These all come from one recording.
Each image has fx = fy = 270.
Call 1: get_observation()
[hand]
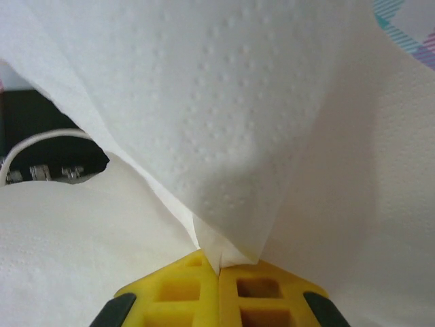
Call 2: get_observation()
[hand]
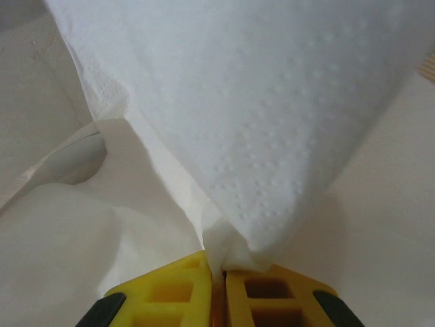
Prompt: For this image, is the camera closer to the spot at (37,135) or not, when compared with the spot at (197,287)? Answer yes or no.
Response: No.

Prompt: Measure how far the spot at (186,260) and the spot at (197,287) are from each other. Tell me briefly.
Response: Somewhere around 1.6cm.

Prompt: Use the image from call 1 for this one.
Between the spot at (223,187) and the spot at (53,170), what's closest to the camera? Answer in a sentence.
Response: The spot at (223,187) is nearer.

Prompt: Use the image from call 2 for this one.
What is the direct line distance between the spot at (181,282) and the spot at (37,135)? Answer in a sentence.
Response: They're about 32.4cm apart.

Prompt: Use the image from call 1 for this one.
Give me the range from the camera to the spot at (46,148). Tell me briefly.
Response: Looks like 45.0cm.

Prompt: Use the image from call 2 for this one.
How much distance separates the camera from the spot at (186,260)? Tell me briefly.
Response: Approximately 8.2cm.

